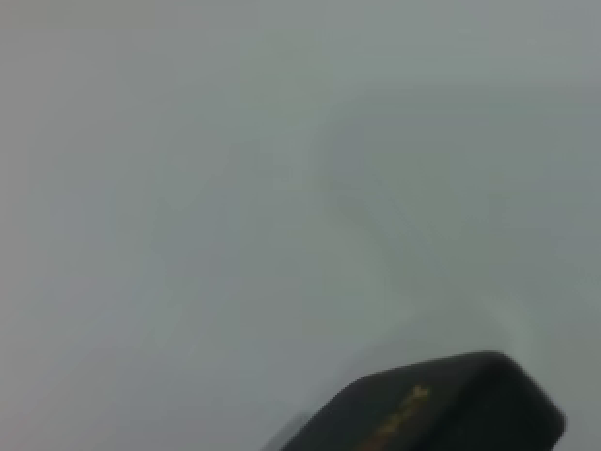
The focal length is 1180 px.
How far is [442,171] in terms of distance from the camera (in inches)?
11.25

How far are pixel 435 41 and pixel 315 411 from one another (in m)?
0.106

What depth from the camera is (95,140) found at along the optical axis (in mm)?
289

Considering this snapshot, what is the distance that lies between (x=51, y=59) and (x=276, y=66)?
2.21 inches

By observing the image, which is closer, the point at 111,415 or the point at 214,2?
the point at 111,415

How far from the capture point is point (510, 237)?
27.7 cm

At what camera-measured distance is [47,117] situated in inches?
11.48

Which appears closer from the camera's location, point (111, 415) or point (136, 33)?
point (111, 415)

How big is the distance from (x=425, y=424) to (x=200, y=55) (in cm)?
15.2

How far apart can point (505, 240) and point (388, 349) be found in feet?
0.131

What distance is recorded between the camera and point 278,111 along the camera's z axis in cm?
29.4

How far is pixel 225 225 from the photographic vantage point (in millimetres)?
278

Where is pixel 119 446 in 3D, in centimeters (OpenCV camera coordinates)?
(-3.8, 4.7, 25.1)

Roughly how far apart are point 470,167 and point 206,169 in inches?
2.52

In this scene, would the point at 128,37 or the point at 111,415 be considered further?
the point at 128,37

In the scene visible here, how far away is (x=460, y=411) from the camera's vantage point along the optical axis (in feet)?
0.578

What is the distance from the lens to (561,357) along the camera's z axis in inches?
10.32

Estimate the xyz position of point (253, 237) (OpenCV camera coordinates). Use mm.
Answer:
(-11, 3, 276)

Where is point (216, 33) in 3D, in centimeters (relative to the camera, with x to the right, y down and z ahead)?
(-2.2, -4.9, 30.5)

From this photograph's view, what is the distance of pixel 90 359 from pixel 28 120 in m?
0.066

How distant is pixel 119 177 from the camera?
0.931 feet
